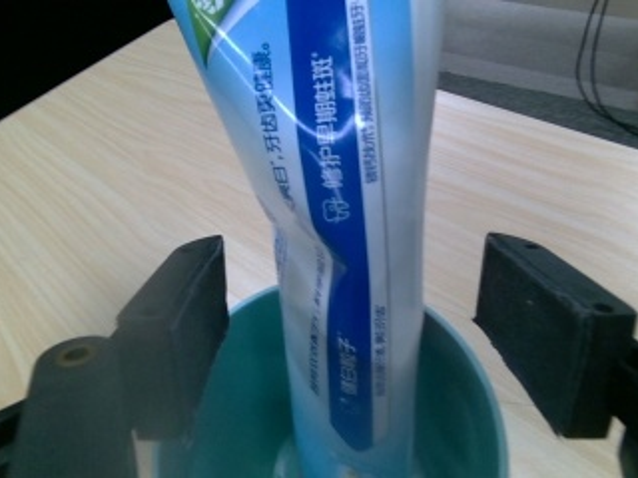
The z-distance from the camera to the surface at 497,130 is 30.7 cm.
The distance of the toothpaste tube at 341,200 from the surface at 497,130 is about 27.0 cm.
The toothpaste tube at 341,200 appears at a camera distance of 7.8 cm.
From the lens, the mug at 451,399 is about 12.6 cm away.
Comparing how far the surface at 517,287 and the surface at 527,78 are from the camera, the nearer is the surface at 517,287.
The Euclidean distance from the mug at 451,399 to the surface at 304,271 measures 6.8 cm.
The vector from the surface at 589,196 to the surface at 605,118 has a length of 118.2 cm.
